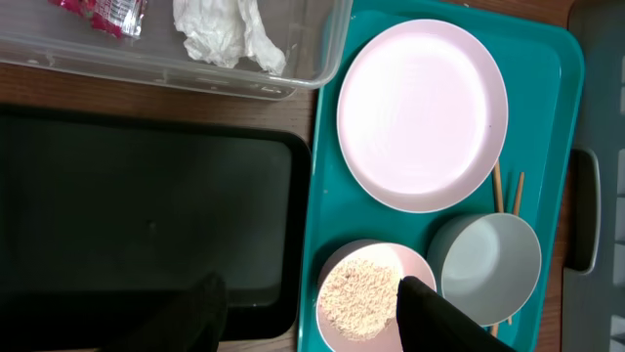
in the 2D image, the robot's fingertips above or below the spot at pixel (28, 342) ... above
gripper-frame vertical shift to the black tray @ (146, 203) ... 2.9 inches down
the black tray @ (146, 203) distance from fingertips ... 9.4 inches
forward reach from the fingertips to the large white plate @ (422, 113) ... 10.0 inches
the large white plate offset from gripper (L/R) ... 4.4 inches right
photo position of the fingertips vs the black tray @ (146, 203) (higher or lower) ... lower
